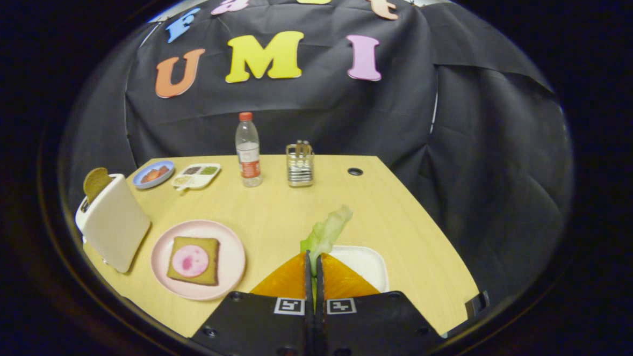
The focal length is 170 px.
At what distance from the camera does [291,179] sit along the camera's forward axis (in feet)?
1.630

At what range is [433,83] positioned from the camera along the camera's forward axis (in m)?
0.607

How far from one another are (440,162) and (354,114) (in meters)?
0.523

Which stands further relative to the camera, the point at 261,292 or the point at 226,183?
the point at 226,183

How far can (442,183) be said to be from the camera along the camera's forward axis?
70.5cm

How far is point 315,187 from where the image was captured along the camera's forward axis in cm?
51.3

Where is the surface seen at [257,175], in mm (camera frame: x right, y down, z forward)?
(-173, -7, 486)

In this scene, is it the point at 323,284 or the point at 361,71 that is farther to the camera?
the point at 361,71

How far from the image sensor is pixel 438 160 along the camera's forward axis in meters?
0.727

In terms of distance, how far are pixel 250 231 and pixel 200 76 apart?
0.841 metres

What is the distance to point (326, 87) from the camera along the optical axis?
68.4cm

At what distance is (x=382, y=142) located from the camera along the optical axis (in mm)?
854

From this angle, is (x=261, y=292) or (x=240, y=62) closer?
(x=261, y=292)

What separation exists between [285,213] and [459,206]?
0.764 metres

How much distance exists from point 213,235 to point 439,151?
98.2cm

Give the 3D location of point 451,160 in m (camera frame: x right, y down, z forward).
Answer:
(0.646, -0.094, 0.636)

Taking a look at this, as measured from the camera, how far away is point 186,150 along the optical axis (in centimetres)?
71.2
